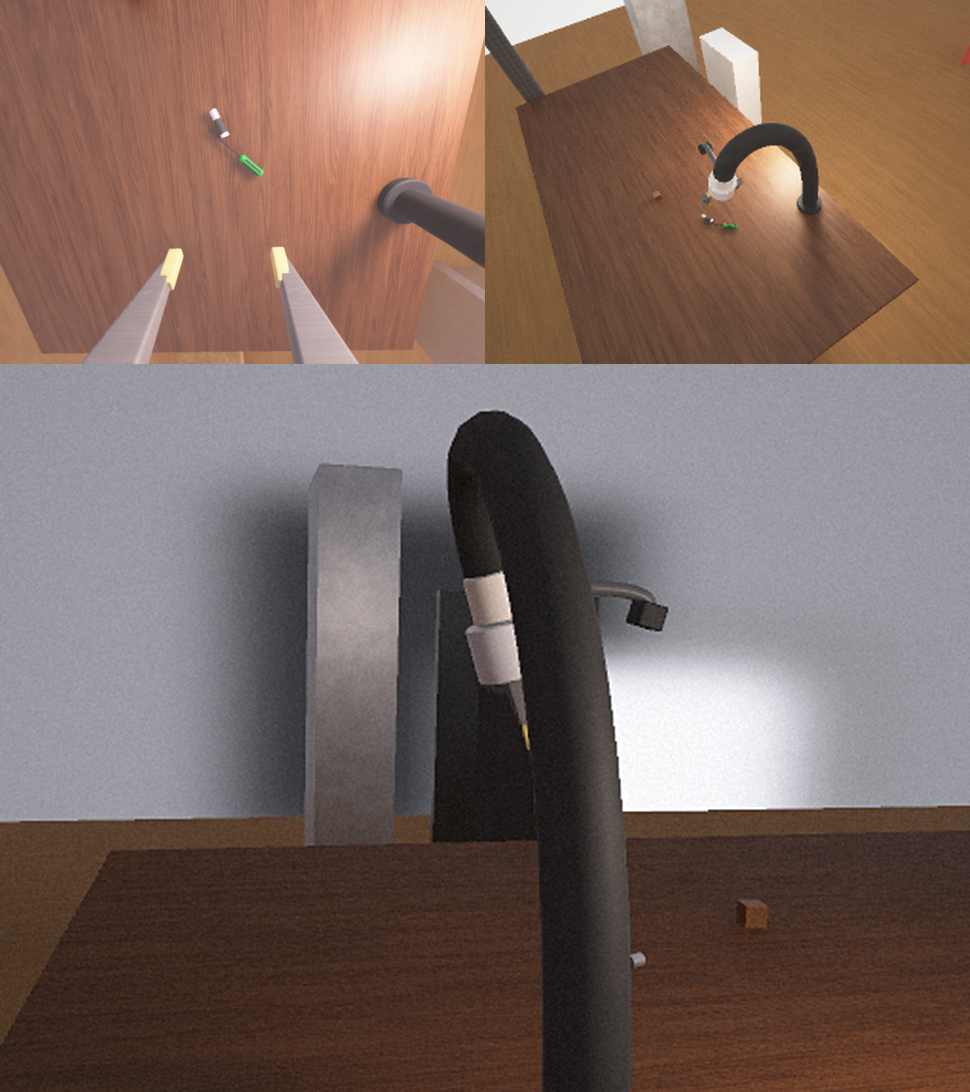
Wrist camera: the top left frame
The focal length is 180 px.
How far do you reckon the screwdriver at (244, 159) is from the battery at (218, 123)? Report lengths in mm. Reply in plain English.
Looks like 78 millimeters.
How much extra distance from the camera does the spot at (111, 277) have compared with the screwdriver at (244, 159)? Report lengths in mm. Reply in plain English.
Something like 96 millimeters.
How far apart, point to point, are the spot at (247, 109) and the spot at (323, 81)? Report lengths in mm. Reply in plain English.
The distance is about 138 millimeters.
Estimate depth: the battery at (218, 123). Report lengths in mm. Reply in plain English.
Looks like 322 millimeters.
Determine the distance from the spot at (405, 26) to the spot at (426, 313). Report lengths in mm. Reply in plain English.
About 1962 millimeters.
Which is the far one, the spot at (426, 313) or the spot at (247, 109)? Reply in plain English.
The spot at (426, 313) is further.
